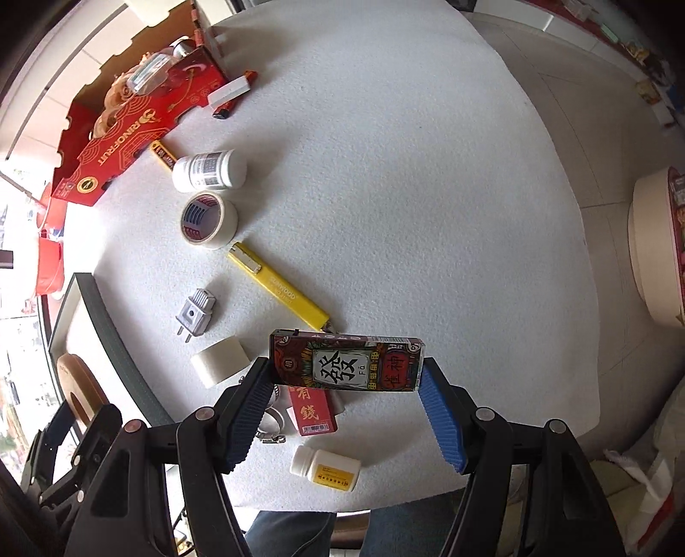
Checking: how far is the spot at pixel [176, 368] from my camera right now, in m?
That's 0.243 metres.

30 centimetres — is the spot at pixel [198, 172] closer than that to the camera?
yes

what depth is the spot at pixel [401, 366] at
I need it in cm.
10.4 centimetres.

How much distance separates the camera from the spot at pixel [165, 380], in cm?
It's 24.4 centimetres away.

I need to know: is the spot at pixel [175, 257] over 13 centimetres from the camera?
yes

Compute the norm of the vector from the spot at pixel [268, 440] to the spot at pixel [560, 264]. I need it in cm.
approx 36.5 centimetres

